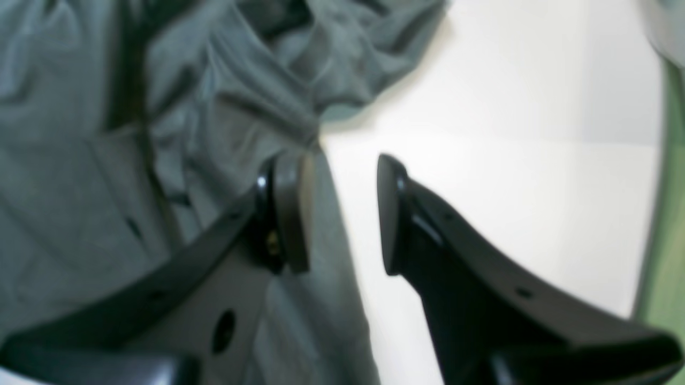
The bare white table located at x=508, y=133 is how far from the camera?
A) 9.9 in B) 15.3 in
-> A
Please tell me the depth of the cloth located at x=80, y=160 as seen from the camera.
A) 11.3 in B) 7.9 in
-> B
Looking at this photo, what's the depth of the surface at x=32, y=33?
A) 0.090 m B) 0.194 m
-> B
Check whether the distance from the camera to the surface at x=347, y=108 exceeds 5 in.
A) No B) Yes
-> B
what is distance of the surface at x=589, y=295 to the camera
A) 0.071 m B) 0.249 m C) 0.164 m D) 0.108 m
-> B
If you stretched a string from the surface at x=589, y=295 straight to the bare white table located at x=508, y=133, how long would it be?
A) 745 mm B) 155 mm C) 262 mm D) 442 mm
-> B
